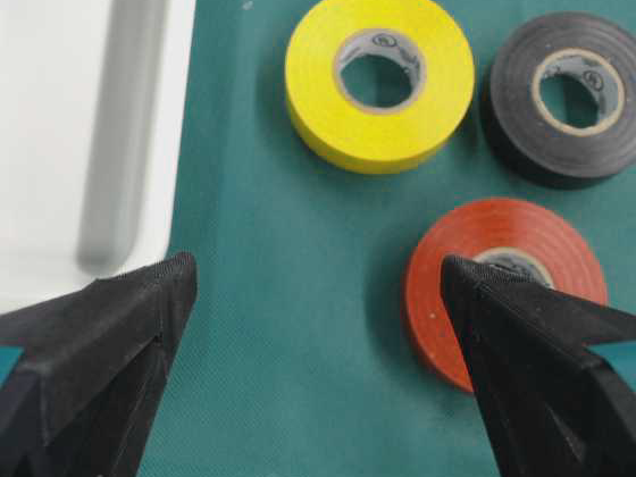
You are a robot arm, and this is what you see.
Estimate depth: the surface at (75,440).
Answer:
4.9 in.
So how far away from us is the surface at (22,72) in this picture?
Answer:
11.4 in.
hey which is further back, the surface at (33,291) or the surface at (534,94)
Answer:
The surface at (534,94).
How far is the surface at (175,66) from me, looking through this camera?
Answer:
10.0 in.
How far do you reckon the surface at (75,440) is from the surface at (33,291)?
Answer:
4.9 in.
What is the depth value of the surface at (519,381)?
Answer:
5.3 in.
